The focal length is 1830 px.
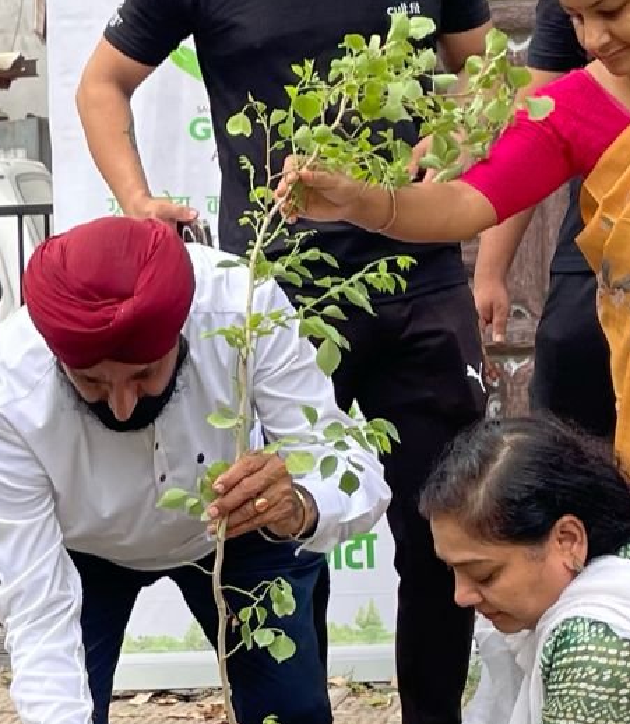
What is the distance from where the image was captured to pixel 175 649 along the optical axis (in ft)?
16.1

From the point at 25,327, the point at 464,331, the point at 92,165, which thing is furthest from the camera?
the point at 92,165

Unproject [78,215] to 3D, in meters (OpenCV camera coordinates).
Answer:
(-0.61, -0.37, 4.82)

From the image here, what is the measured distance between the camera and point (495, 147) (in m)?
2.97

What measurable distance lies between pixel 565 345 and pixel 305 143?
953 millimetres

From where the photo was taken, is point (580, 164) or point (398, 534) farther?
point (398, 534)

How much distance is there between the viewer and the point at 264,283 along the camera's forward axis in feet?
9.78

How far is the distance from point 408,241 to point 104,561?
2.39ft

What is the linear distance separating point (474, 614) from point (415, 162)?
1.34m

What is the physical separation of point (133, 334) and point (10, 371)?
350 millimetres

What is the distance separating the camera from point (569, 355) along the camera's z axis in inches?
127

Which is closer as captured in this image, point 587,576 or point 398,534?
point 587,576

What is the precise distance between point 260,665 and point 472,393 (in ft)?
2.80

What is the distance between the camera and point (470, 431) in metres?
2.49

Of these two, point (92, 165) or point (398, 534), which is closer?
point (398, 534)

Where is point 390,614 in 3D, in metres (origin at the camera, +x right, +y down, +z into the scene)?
(0.20, 0.67, 4.85)

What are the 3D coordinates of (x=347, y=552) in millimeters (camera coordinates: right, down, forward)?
(83, 497, 4757)

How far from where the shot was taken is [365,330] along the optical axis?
11.4 ft

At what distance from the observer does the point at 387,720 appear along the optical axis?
4623 mm

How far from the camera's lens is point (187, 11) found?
3596 mm

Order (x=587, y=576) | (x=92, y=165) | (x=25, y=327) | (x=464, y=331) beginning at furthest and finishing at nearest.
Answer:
(x=92, y=165)
(x=464, y=331)
(x=25, y=327)
(x=587, y=576)

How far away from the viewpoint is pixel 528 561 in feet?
7.84

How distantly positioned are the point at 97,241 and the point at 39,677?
660mm
